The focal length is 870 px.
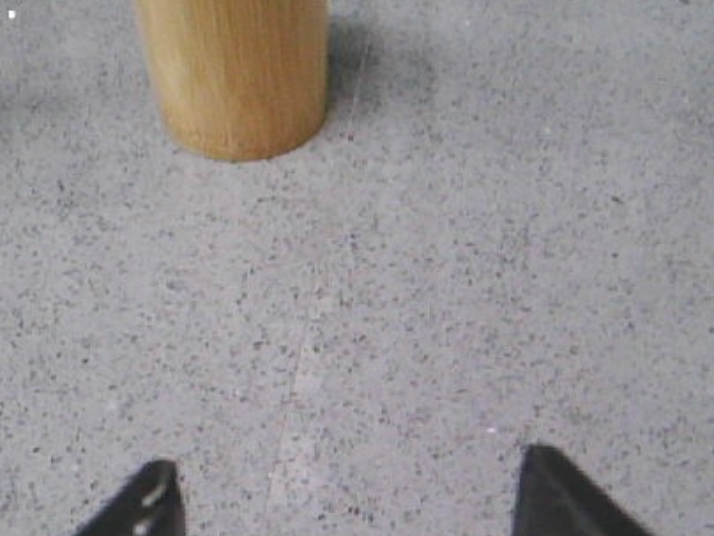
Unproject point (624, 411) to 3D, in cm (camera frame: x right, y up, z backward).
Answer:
(9.5, -5.1, -30.9)

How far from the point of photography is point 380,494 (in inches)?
11.23

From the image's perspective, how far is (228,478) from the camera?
0.288 metres

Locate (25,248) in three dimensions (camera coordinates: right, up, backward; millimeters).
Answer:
(-135, 8, -354)

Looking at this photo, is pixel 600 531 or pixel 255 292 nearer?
pixel 600 531

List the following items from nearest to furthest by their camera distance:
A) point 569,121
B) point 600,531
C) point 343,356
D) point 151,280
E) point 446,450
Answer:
point 600,531, point 446,450, point 343,356, point 151,280, point 569,121

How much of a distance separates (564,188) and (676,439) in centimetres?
12.8

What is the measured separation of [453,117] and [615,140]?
76 millimetres

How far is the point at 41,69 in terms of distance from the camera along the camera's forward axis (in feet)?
1.425

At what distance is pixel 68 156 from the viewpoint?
39.2 centimetres

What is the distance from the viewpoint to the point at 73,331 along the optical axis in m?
0.327

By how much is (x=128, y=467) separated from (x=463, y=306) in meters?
0.138

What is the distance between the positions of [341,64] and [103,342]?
0.198 m

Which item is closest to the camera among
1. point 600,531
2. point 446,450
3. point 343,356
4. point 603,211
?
point 600,531

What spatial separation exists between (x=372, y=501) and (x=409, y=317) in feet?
0.258

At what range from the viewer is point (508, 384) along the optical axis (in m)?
0.316

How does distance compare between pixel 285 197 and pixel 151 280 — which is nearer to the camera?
pixel 151 280

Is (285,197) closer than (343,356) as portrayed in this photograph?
No

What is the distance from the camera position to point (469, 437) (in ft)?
0.986

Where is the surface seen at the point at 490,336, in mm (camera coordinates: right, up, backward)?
(51, -26, -330)

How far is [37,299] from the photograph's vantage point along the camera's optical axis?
0.337 m

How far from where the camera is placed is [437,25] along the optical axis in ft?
1.543

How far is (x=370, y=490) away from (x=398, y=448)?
0.062 feet
